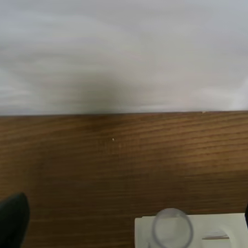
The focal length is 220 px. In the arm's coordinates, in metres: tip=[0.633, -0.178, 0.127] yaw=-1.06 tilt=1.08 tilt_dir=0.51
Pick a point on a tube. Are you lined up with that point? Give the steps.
Tube: at (169, 226)
Spot straight below the gripper: (135, 246)
Gap right in the image ≈ 0.031 m
Gap up in the image ≈ 0.018 m
Image right, in the arm's axes = (cos(yaw), sin(yaw)) = (cos(-1.06), sin(-1.06)) = (0.489, -0.872)
Image up, in the arm's axes = (-sin(yaw), cos(yaw)) = (0.872, 0.489)
Move = gap right × image right + gap up × image up = 0.031 × (0.489, -0.872) + 0.018 × (0.872, 0.489) = (0.031, -0.018) m
New position = tip + move = (0.633, -0.178) + (0.031, -0.018) = (0.664, -0.196) m
Length of the move = √(0.031² + (-0.018)²) = 0.036 m
Lined up (within 0.02 m)? 0.036 ≥ 0.02, so no
